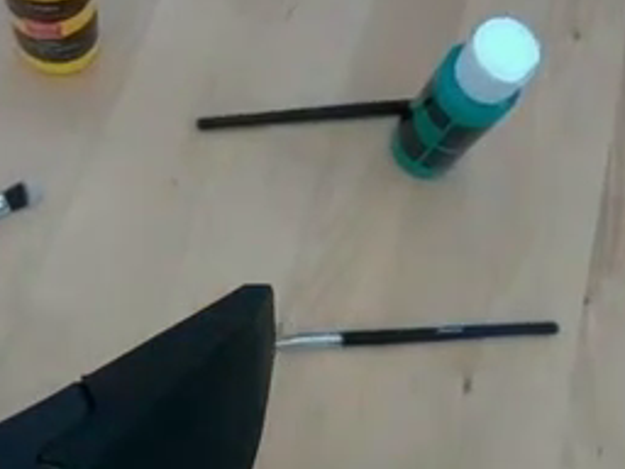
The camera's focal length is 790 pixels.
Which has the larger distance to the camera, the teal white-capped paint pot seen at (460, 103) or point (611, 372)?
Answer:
Point (611, 372).
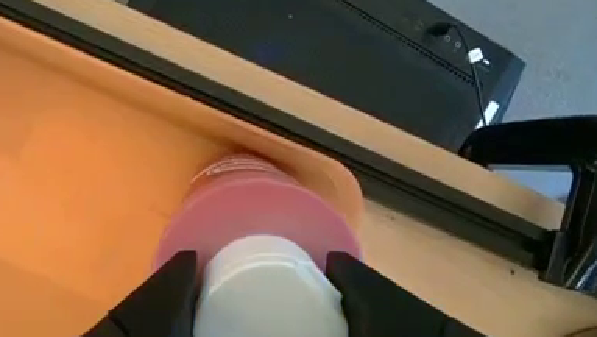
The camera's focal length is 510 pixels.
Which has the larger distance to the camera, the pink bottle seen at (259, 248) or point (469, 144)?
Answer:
Point (469, 144).
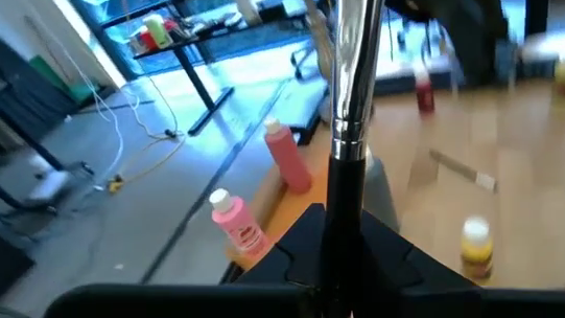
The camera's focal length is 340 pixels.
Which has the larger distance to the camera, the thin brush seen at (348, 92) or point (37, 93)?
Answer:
Point (37, 93).
